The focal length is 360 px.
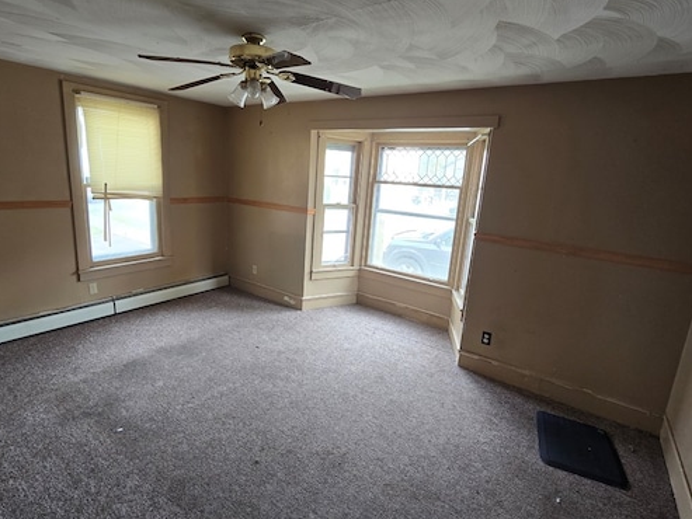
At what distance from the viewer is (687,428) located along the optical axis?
2173 mm

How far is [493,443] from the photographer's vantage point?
236 centimetres

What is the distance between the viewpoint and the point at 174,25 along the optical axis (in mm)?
1825

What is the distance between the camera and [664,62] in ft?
6.80

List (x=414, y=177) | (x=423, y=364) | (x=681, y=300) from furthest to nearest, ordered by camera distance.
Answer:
1. (x=414, y=177)
2. (x=423, y=364)
3. (x=681, y=300)

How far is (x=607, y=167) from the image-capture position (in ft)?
8.25

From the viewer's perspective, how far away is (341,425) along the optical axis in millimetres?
2391

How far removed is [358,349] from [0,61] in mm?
3775

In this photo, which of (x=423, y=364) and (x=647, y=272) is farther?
(x=423, y=364)

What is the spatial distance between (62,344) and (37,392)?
2.44 ft

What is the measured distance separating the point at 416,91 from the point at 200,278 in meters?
3.35

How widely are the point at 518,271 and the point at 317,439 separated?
76.5 inches

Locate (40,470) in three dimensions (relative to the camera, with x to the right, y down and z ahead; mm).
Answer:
(-1605, 1102, 1827)

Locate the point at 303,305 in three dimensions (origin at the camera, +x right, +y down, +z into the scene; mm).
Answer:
(-513, 530, 4229)

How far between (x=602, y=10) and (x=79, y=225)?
4092mm

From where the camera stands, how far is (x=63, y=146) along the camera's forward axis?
3077 mm

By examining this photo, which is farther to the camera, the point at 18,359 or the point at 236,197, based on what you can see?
the point at 236,197

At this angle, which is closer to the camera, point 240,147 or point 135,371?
point 135,371

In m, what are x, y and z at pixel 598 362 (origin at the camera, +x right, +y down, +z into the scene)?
(1.79, 0.73, 2.70)

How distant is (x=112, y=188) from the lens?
351 cm

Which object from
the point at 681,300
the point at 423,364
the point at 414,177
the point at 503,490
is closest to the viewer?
the point at 503,490

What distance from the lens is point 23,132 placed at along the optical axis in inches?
111

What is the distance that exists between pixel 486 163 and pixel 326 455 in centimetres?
243
